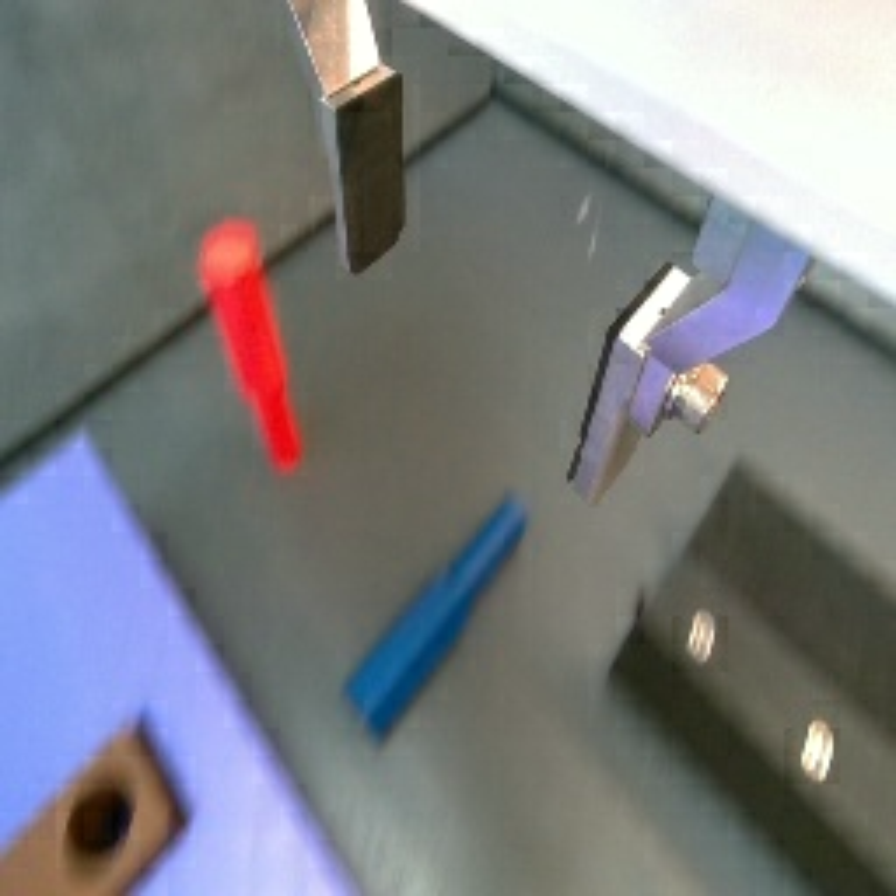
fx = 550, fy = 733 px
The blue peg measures 2.1 cm across.
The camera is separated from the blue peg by 22.7 cm.
